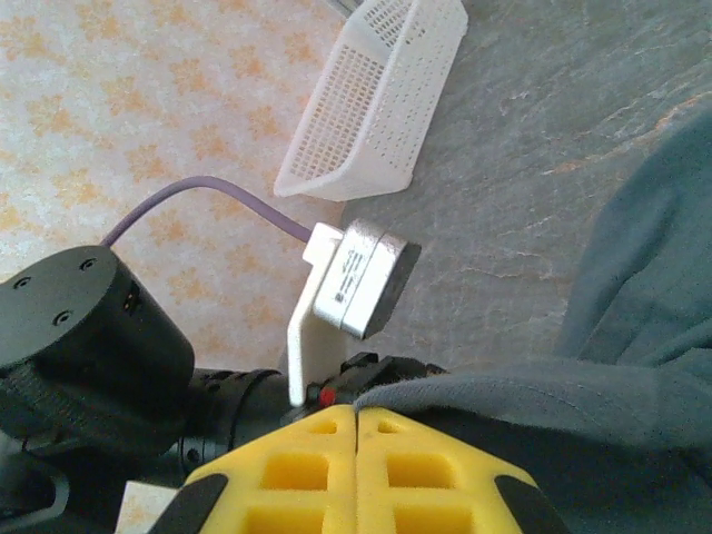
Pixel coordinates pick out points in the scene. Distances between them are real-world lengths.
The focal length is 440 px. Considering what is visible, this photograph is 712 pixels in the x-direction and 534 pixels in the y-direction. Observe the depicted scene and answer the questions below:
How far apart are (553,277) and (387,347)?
0.197 meters

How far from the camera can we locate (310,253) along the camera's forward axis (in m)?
0.166

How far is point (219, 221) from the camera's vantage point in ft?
2.238

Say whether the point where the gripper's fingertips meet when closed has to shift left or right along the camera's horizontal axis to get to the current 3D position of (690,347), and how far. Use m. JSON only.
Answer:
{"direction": "right", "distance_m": 0.176}

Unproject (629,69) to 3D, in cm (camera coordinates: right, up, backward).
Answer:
(22.6, 16.3, -36.2)

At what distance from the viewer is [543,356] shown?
1.057 feet

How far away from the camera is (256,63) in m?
0.685

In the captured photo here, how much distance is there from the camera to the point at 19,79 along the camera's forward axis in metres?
0.539

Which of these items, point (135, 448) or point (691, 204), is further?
point (691, 204)

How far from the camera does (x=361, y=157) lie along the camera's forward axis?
1.609ft

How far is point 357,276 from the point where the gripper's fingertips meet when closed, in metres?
0.074

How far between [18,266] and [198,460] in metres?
0.537

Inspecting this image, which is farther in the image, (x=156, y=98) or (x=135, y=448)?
(x=156, y=98)

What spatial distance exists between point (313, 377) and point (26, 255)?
0.568m

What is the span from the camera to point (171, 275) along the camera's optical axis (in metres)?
0.654

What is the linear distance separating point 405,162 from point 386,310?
0.407 metres

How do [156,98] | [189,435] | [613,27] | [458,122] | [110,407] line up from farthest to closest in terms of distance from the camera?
1. [156,98]
2. [458,122]
3. [613,27]
4. [189,435]
5. [110,407]

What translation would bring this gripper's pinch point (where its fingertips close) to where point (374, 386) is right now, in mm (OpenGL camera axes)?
(5, -15, -83)

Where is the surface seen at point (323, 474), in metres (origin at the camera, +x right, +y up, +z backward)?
(-0.006, -0.035, -0.072)

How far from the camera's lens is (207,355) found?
27.29 inches

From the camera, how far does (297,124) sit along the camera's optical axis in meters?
0.730

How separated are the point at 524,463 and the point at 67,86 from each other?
2.235ft

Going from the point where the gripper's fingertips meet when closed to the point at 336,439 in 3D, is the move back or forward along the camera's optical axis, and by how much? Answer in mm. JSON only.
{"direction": "back", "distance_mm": 19}

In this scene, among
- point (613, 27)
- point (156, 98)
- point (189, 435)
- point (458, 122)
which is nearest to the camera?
point (189, 435)

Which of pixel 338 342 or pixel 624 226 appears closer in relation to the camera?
pixel 338 342

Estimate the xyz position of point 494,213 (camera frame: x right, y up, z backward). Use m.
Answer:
(0.130, 0.049, -0.422)

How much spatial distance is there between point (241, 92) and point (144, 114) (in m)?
0.149
